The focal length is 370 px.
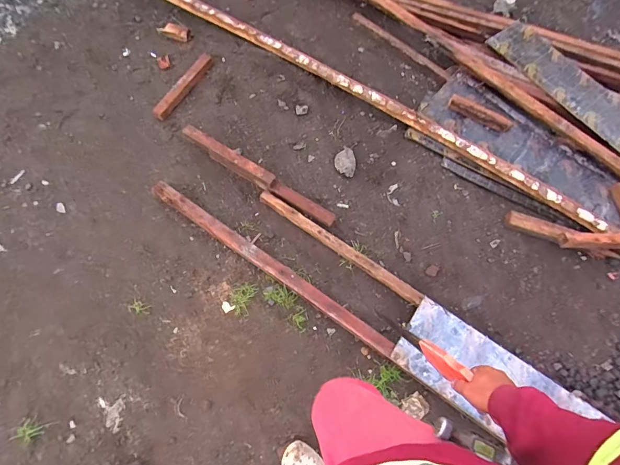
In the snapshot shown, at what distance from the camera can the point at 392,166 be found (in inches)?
58.21

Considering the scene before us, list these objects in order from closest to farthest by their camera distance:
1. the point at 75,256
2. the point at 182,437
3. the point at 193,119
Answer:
the point at 182,437 → the point at 75,256 → the point at 193,119

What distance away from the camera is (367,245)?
54.65 inches

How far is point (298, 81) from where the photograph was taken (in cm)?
156.3

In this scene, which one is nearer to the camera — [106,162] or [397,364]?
[397,364]

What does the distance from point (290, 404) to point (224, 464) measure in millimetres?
259

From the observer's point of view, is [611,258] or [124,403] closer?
[124,403]

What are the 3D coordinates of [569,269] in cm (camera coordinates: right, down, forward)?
(93.3, 13.2, 133.1)

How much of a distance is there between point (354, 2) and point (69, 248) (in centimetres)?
162.3

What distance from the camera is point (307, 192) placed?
1455mm

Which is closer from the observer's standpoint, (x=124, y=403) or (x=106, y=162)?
(x=124, y=403)

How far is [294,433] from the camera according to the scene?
3.837 ft

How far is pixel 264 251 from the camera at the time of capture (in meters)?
1.356

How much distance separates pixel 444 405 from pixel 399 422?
709 millimetres

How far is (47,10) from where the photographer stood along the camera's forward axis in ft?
5.544

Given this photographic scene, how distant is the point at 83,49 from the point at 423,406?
1.972m

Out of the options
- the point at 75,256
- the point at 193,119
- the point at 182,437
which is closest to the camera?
the point at 182,437

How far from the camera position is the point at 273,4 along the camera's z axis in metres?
1.698

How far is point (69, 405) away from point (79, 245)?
53.4cm

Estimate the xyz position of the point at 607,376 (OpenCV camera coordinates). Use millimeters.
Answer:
(991, 479, 1233)

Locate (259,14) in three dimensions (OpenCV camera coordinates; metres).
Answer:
(-0.228, -0.975, 1.656)

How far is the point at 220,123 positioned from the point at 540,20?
161.4 centimetres

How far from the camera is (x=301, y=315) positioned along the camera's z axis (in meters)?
1.290
